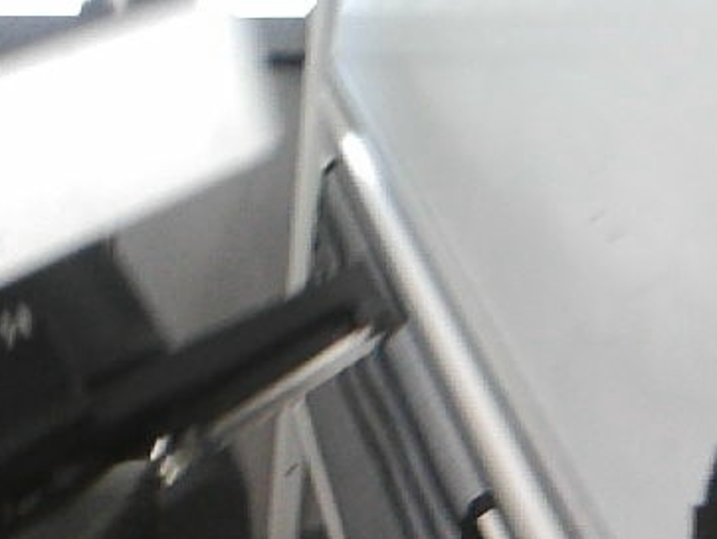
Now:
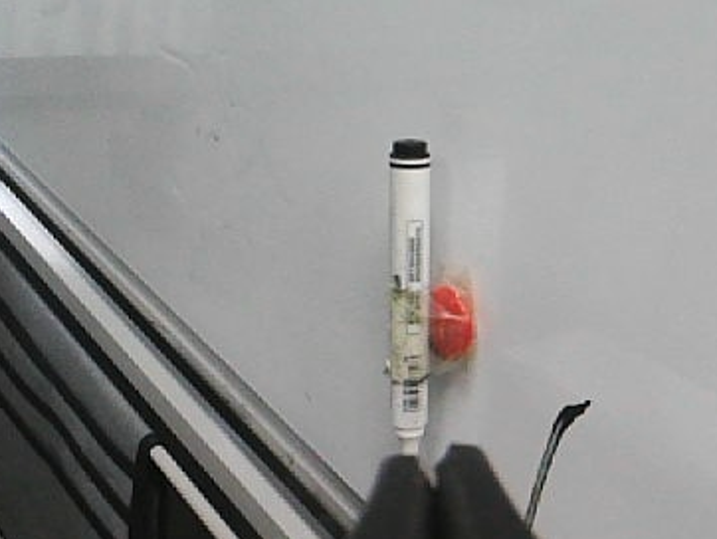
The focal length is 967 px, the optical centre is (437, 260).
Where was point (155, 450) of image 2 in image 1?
[486, 518]
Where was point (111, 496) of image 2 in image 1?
[436, 535]
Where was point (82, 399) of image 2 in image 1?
[419, 421]
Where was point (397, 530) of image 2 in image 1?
on the gripper
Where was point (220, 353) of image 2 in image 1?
[577, 468]
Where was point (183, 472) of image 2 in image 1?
out of view
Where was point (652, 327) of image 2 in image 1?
out of view
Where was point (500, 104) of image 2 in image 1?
out of view
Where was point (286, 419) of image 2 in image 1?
out of view
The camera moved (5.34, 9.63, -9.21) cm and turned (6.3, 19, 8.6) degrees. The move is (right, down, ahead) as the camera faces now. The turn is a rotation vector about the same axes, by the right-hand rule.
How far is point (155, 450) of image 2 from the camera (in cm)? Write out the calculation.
Same point in image 1: (486, 518)
Lens distortion: small
Without the rotation = (486, 518) rotated by (-6.3, -19, -8.6) degrees = (205, 661)
Shift in y = 661 - 450 = 211 px
Pixels from centre = 661 - 260 = 401 px
Depth = (focal length × move down - pixels from centre × move ahead) / shift = (967 × 9.63 - 401 × (-9.21)) / 211 = (9312.21 - (-3693.21)) / 211 = 13005.42 / 211 = 61.6 cm
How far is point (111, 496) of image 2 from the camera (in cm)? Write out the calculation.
Same point in image 1: (436, 535)
Lens distortion: small
Without the rotation = (436, 535) rotated by (-6.3, -19, -8.6) degrees = (152, 695)
Shift in y = 695 - 496 = 199 px
Pixels from centre = 695 - 260 = 435 px
Depth = (focal length × move down - pixels from centre × move ahead) / shift = (967 × 9.63 - 435 × (-9.21)) / 199 = (9312.21 - (-4006.35)) / 199 = 13318.56 / 199 = 66.9 cm
